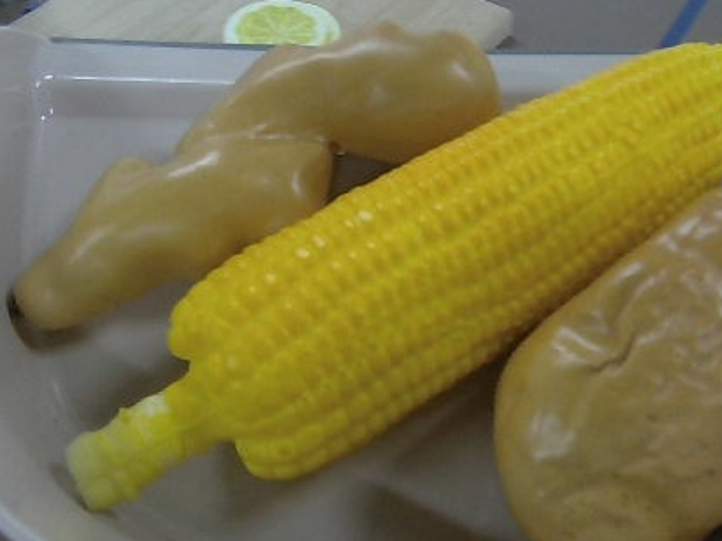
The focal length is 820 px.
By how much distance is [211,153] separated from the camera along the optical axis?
0.661 ft

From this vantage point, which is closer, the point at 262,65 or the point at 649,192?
the point at 649,192

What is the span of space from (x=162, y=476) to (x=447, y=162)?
0.10 metres

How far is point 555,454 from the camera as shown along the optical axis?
150 millimetres

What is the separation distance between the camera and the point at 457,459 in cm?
19.1

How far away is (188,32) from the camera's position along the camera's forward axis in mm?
484

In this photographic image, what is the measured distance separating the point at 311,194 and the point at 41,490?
0.09m

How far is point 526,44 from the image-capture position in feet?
1.64

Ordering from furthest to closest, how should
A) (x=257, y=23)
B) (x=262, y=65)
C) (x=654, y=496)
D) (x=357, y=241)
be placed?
(x=257, y=23) > (x=262, y=65) > (x=357, y=241) > (x=654, y=496)

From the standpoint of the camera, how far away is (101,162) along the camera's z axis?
236 millimetres

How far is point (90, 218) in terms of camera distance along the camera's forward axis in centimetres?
19.7

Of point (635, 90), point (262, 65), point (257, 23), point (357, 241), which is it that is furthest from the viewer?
point (257, 23)

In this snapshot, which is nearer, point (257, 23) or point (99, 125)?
point (99, 125)

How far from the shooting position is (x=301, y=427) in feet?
0.54

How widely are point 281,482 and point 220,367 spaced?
0.04m

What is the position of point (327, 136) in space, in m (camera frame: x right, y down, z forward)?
(-0.009, -0.035, 0.210)

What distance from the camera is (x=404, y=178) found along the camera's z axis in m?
0.18

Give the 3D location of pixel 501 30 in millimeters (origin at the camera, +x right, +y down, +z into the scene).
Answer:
(85, -145, 489)

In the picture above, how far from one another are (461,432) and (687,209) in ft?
0.24

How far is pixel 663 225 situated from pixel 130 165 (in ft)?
0.43

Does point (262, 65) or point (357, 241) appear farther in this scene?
point (262, 65)

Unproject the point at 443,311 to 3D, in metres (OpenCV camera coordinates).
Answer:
(0.017, 0.009, 0.171)
